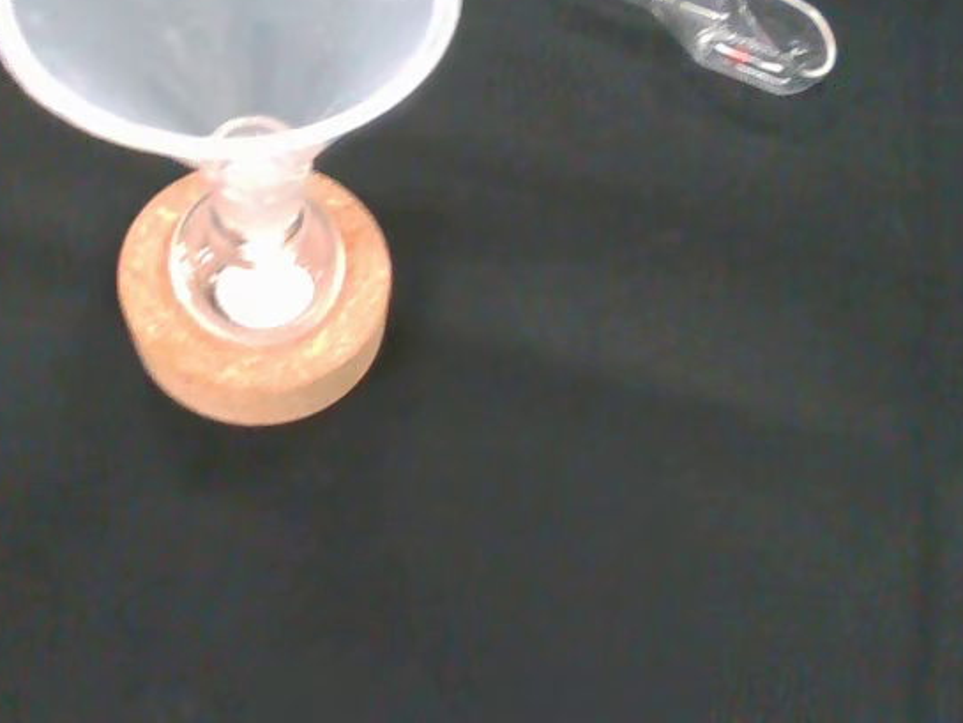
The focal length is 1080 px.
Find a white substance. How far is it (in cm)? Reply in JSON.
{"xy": [264, 297], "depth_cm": 31.3}
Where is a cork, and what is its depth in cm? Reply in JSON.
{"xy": [232, 382], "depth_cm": 30.9}
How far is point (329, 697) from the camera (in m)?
0.303
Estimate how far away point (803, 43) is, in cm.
42.5
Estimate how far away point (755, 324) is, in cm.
38.1
